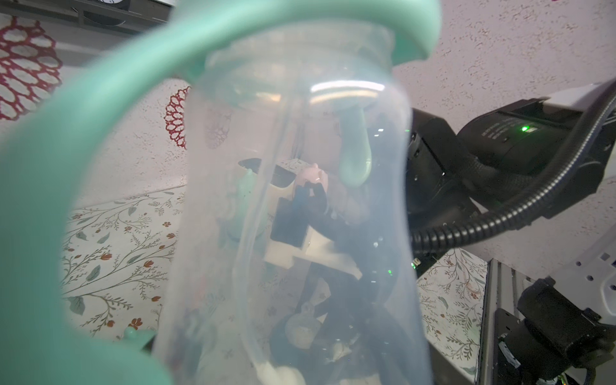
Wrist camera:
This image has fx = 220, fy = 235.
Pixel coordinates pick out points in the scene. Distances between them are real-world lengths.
The point at column 161, row 240 and the point at column 456, row 337 are 578mm apart.
When the point at column 176, row 178 and the point at column 142, row 209 are compared by camera distance, the farther is the point at column 176, row 178.
The point at column 514, row 73 lies at a distance from the point at column 443, row 125 of about 561mm.
The point at column 174, row 234 is at a depth of 440mm.
In camera coordinates, the point at column 443, row 125 has a depth of 155mm.
Out of the point at column 514, row 73 and the point at column 161, row 240, closest to the camera is the point at column 161, row 240.
